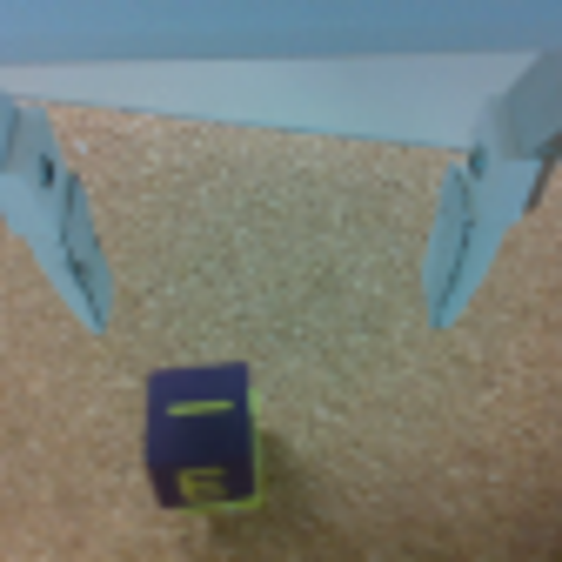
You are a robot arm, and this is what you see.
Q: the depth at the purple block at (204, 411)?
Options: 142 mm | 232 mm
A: 232 mm
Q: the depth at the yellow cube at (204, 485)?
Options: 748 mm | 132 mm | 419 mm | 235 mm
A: 235 mm
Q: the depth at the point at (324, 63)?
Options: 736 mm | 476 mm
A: 476 mm
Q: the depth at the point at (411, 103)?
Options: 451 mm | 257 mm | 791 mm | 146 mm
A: 451 mm
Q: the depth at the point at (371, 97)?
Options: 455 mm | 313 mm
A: 455 mm
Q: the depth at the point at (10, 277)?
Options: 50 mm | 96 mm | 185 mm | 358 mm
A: 358 mm
